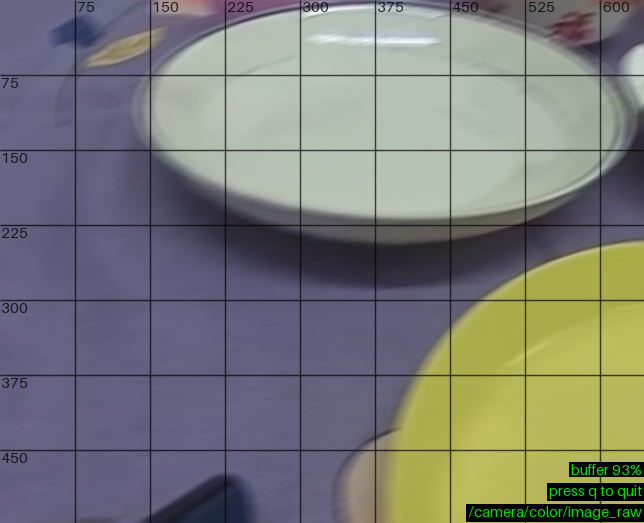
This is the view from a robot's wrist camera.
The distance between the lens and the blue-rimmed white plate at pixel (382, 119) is 0.285 metres.
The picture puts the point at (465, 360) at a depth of 0.170 metres.
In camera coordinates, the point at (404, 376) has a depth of 0.187 metres.
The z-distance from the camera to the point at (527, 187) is 0.238 metres.
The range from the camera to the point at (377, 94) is 0.298 metres.
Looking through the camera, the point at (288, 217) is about 0.202 metres away.
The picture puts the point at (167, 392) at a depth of 0.185 metres.
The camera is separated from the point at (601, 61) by 0.354 metres.
